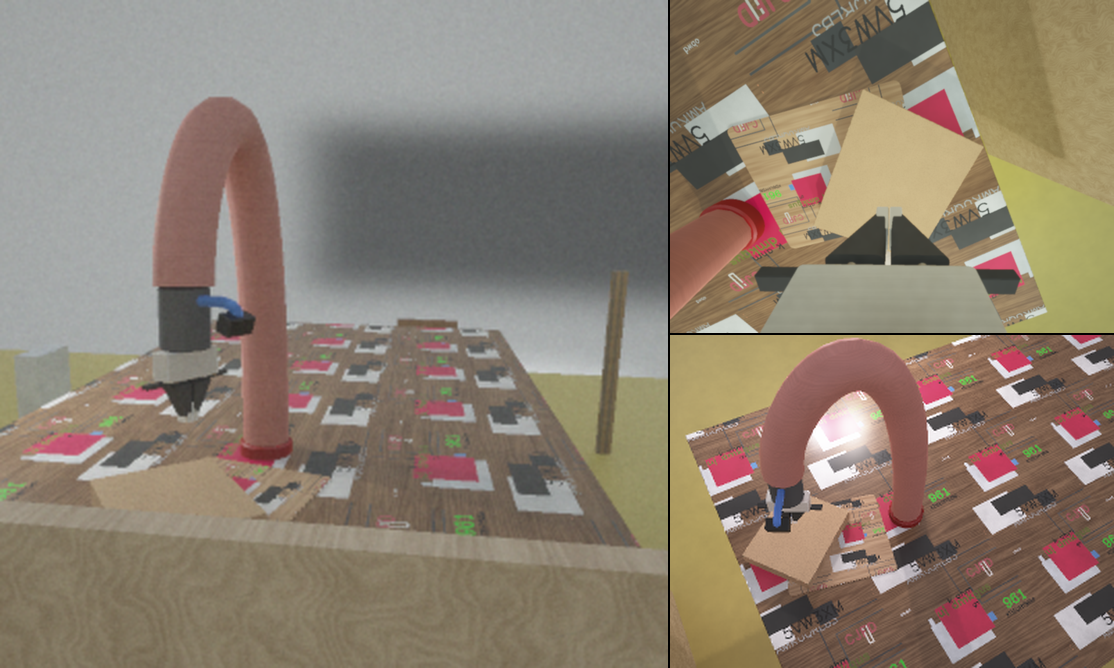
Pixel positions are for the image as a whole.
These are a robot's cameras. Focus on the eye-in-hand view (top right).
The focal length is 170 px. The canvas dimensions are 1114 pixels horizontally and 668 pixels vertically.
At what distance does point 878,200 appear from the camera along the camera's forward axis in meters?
0.253

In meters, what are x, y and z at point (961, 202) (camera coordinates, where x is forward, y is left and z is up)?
(0.301, -0.120, -0.062)

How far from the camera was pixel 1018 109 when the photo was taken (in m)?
0.694

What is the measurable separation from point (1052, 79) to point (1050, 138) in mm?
213

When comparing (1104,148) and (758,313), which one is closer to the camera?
(758,313)

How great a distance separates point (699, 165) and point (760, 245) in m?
0.165

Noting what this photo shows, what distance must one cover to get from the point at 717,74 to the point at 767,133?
94 mm

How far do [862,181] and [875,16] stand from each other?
0.211m

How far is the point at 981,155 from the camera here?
27.6 centimetres

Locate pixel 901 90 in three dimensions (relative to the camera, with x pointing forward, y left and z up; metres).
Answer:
(0.242, -0.013, 0.106)

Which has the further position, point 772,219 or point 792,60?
point 772,219

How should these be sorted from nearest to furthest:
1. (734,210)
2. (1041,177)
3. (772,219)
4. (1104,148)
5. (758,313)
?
(734,210) → (772,219) → (758,313) → (1104,148) → (1041,177)

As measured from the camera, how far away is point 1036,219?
1.332m

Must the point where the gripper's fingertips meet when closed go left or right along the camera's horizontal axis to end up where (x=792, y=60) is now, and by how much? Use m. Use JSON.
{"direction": "left", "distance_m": 0.130}

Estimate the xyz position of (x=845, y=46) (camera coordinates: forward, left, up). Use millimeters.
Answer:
(226, 61, 157)

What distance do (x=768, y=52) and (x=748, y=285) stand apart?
1.385 ft

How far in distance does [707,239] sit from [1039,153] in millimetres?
977

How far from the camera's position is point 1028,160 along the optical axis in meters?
0.796

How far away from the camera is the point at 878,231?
106 millimetres

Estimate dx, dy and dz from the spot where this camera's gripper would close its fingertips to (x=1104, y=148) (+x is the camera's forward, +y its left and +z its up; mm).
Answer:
(324, -572, 90)

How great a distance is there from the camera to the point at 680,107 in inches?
9.58

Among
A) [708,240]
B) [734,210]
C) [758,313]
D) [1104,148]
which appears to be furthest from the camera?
[1104,148]

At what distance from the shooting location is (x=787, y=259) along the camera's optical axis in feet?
1.076

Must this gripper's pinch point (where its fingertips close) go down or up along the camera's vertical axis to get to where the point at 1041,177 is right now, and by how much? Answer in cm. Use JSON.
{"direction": "down", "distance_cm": 4.1}

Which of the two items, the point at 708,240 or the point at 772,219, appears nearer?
the point at 708,240

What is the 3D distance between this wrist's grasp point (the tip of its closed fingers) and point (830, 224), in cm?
16.1

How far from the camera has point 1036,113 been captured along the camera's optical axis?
618mm
